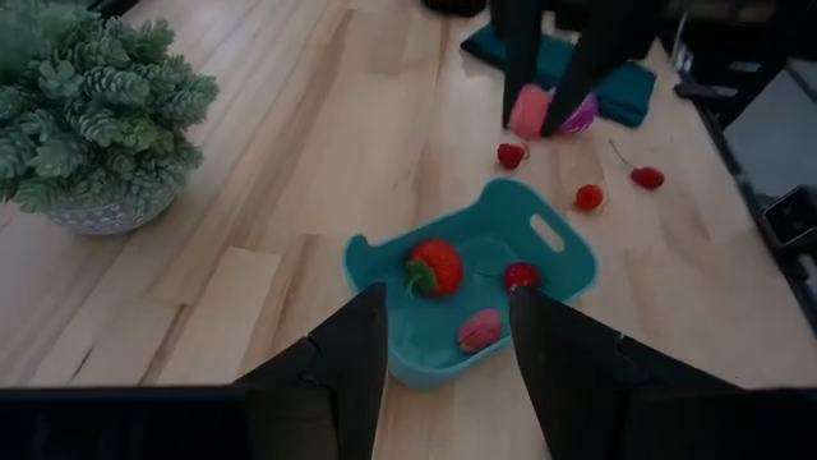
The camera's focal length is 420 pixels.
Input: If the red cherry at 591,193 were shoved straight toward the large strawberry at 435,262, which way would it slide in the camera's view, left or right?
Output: left
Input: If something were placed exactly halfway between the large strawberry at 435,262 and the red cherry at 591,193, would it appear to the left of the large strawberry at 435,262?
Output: no
